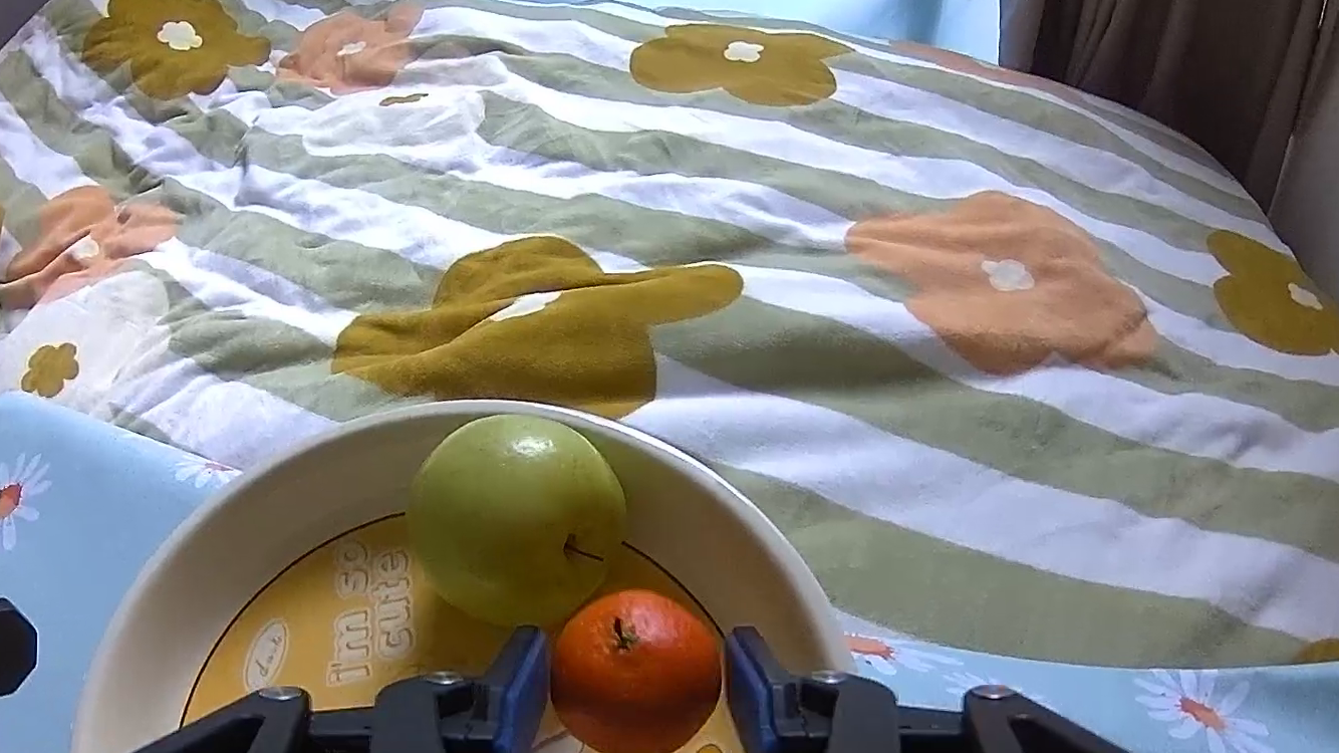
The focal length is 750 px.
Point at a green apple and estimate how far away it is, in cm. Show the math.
Location: (513, 522)
Edges: (439, 597), (592, 444)
Span in the image = sqrt((592 - 439)^2 + (597 - 444)^2) = 216 px
Real span ≈ 5.6 cm
Distance from the camera = focal length * real span / span in the image = 750 * 5.6 / 216 = 19.4 cm
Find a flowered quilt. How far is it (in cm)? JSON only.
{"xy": [820, 250], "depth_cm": 61.9}
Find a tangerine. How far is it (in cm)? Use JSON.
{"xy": [635, 683], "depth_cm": 13.6}
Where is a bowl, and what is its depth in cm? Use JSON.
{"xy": [205, 577], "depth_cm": 19.6}
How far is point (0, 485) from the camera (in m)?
0.25
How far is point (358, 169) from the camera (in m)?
0.74
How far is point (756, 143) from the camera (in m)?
0.72
